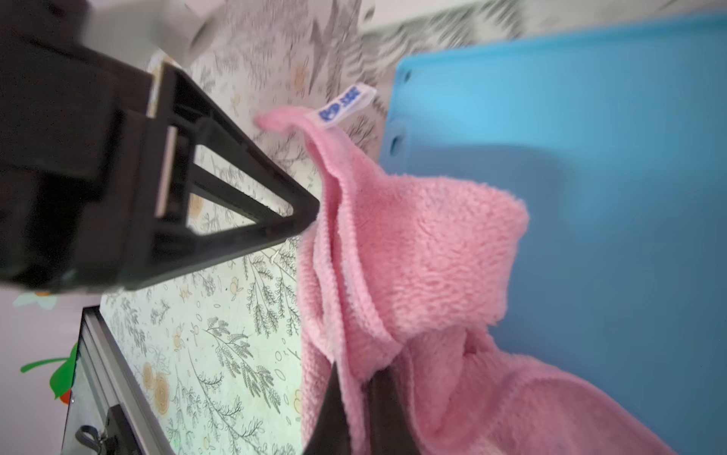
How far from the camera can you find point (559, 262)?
96mm

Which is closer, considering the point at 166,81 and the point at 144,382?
the point at 166,81

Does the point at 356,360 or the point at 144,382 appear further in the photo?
the point at 144,382

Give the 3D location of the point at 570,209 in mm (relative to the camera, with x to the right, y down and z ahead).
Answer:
(79, -6, 96)

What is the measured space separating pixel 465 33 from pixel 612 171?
3.18 inches

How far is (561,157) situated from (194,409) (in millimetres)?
316

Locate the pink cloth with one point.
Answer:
(413, 256)

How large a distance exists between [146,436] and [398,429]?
1.163ft

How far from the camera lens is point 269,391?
0.592 feet

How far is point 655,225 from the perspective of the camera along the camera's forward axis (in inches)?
3.38

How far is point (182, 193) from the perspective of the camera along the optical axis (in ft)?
0.288

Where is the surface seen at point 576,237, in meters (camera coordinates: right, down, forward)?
(0.081, 0.004, 0.095)

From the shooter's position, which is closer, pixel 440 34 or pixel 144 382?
pixel 440 34

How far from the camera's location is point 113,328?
330 millimetres

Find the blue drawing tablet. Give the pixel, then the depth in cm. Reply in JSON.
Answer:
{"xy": [610, 197], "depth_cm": 9.1}

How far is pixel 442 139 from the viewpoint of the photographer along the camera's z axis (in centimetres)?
11.7

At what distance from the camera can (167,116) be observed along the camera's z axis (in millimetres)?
85

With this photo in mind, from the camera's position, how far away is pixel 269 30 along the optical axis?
0.205m
